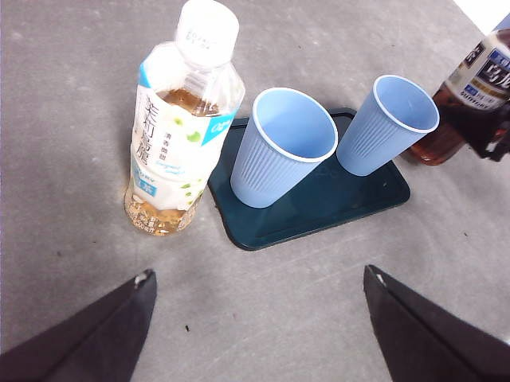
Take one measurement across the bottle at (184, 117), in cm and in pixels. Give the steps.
Actual span: about 6.1 cm
Edge pixels: (135, 112), (230, 123)
Span in pixels = sqrt((230 - 135)^2 + (123 - 112)^2) = 96 px
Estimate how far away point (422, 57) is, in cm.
69.2
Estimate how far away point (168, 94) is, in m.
0.202
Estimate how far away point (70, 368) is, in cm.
7.7
